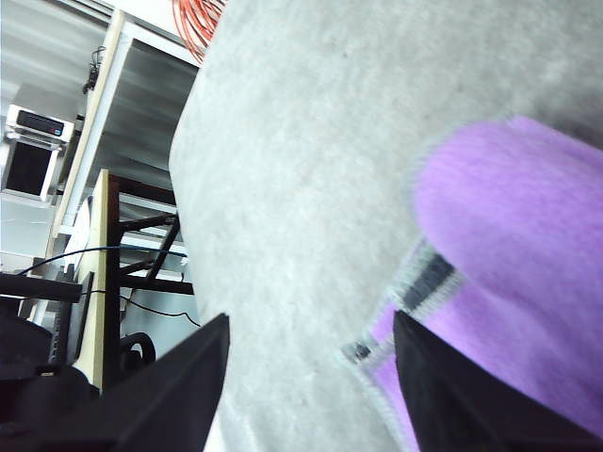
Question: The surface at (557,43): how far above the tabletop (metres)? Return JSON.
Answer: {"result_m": 0.000}

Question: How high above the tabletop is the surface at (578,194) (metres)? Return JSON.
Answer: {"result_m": 0.035}

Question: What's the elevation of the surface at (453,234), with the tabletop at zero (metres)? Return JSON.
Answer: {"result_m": 0.039}

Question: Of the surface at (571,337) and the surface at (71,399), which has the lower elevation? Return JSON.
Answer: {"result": "surface at (571,337)"}

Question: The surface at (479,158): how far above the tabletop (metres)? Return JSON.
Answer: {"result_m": 0.039}

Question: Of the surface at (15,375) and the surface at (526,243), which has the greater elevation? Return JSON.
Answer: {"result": "surface at (15,375)"}

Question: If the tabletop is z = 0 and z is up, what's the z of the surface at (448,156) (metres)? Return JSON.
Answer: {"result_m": 0.041}

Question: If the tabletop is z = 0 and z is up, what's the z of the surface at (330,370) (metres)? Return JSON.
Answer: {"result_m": 0.000}

